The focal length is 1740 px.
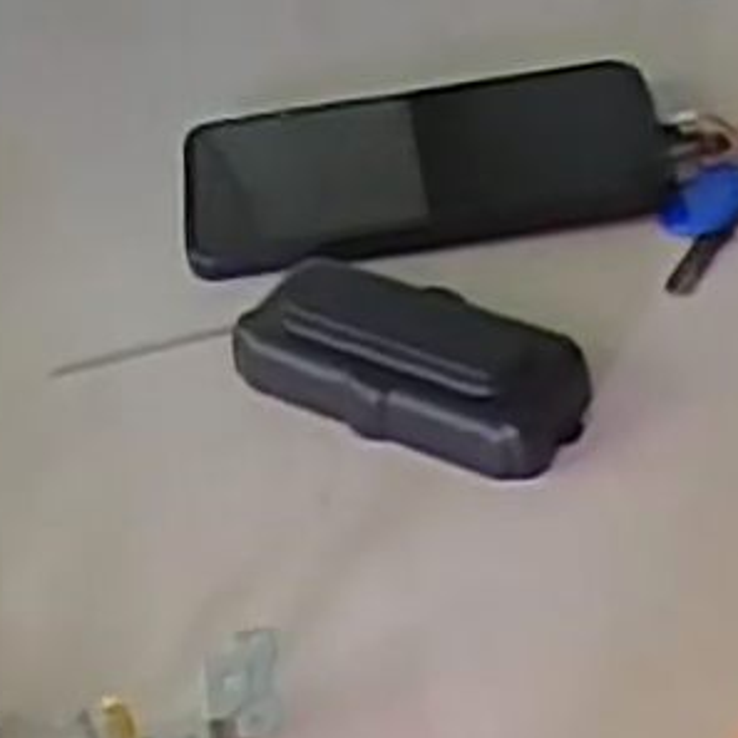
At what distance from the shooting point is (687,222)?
58.3 centimetres

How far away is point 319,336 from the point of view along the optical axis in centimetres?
53.2

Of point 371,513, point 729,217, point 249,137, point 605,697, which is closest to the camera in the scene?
point 605,697

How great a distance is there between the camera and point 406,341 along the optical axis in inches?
20.52

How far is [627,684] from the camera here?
1.503 ft

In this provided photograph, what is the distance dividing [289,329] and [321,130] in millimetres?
137

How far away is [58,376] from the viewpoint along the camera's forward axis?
0.561 m

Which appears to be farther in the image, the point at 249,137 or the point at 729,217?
the point at 249,137

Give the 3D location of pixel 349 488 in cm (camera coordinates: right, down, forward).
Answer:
(-0.6, 3.5, 51.5)

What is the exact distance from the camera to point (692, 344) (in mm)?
539

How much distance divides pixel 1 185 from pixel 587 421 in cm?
22.7

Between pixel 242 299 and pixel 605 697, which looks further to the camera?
pixel 242 299

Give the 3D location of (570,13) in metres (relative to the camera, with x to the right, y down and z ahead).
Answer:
(0.084, -0.148, 0.718)

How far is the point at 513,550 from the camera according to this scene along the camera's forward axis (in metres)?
0.489

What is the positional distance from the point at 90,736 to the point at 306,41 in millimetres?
310

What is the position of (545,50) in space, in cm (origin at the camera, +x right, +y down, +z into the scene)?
(6.6, -11.9, 64.5)

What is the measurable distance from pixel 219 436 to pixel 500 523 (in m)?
0.096

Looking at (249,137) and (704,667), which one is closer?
(704,667)

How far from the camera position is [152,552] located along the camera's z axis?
491 mm

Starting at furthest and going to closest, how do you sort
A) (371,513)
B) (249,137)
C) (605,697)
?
(249,137) > (371,513) > (605,697)

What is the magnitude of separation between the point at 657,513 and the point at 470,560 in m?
0.057

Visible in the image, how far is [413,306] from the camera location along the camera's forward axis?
0.540 m

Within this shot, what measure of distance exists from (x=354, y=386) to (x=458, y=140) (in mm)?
174
